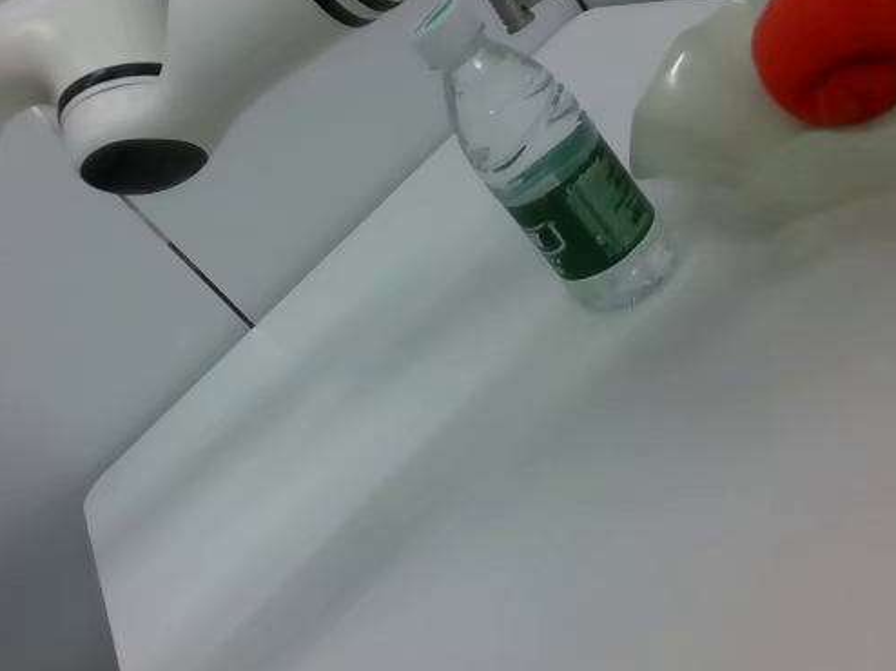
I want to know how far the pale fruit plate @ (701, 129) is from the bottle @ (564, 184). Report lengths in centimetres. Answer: 11.0 centimetres
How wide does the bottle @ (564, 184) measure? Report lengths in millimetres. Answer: 60 millimetres
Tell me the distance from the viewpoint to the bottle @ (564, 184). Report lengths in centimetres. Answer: 53.5 centimetres
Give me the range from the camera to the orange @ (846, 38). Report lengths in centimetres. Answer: 53.3 centimetres
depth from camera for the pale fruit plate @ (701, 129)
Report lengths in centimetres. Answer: 59.7 centimetres
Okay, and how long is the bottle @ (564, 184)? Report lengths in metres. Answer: 0.181 metres
